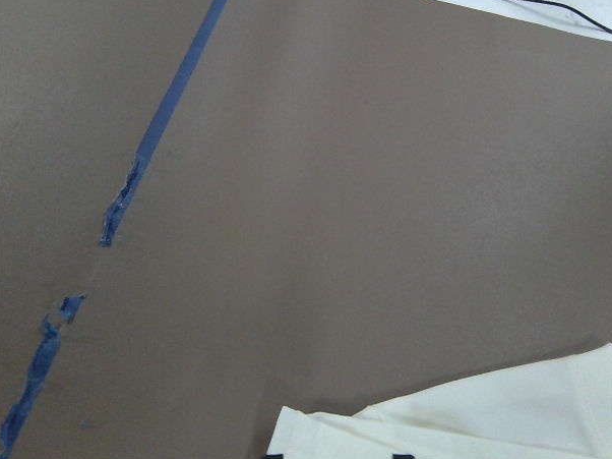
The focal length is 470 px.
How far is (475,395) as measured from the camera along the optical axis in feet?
0.776

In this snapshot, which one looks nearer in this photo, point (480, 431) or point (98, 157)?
point (480, 431)

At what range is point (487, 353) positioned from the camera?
248 millimetres

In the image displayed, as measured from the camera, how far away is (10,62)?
1.005ft

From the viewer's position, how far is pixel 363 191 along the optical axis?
0.285m

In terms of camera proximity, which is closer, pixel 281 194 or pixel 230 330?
pixel 230 330

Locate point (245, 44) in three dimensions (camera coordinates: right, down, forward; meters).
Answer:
(-0.042, -0.130, 0.330)

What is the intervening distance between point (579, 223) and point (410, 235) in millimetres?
108

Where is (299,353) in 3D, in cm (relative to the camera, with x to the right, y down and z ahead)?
(-0.3, 6.3, 24.0)

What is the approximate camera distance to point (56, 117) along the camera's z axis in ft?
0.952

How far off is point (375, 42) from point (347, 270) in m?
0.179

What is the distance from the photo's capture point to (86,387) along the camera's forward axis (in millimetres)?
224

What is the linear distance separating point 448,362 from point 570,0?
51.4 cm

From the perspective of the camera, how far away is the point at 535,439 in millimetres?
230

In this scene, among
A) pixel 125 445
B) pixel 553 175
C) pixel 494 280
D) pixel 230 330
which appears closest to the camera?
pixel 125 445

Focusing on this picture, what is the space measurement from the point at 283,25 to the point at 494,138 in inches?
6.62

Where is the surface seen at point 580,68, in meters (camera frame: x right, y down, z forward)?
(0.203, -0.119, 0.347)

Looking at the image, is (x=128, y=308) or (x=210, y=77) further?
(x=210, y=77)

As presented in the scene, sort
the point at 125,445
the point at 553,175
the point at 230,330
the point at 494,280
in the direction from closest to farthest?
the point at 125,445 → the point at 230,330 → the point at 494,280 → the point at 553,175

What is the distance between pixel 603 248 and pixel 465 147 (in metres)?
0.102

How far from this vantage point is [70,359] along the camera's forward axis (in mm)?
229

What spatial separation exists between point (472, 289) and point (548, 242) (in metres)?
0.060

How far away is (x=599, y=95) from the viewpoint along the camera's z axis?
13.28 inches
